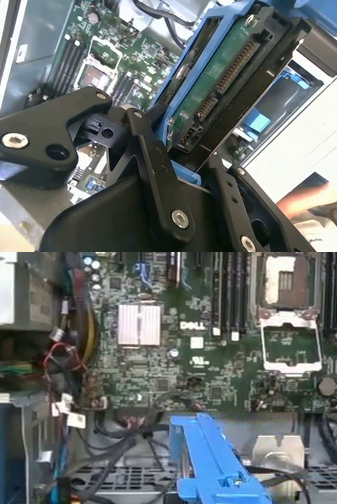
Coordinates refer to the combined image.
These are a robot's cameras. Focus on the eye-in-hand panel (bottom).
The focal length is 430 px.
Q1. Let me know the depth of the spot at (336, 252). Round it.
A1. 0.47 meters

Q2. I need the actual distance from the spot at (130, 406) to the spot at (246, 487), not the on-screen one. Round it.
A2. 0.35 meters

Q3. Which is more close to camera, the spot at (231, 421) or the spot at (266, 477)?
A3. the spot at (266, 477)

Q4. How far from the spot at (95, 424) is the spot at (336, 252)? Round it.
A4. 0.33 meters

